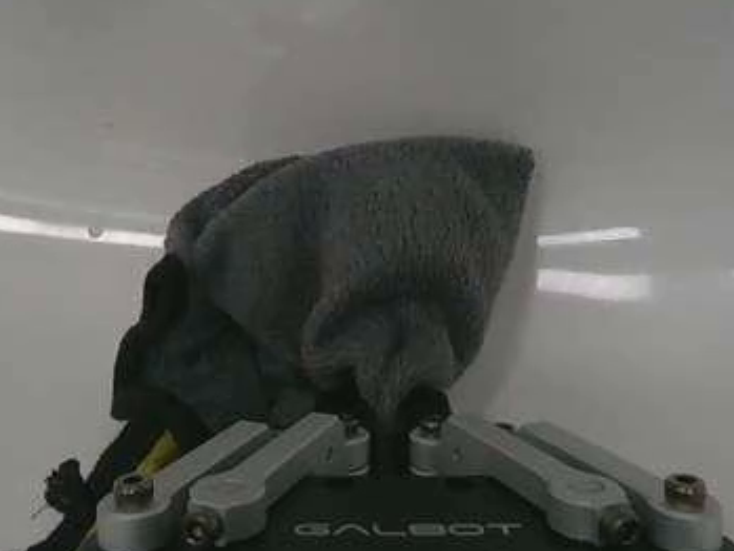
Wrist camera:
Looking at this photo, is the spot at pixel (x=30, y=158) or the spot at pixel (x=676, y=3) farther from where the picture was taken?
the spot at pixel (x=30, y=158)
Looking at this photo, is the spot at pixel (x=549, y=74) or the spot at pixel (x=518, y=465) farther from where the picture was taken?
the spot at pixel (x=549, y=74)
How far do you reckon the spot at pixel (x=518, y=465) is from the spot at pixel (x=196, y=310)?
about 8.8 centimetres
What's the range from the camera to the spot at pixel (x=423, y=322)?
about 17.7 centimetres
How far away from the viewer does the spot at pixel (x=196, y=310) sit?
about 19.3 centimetres
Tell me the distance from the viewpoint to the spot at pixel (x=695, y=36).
about 18.1 centimetres
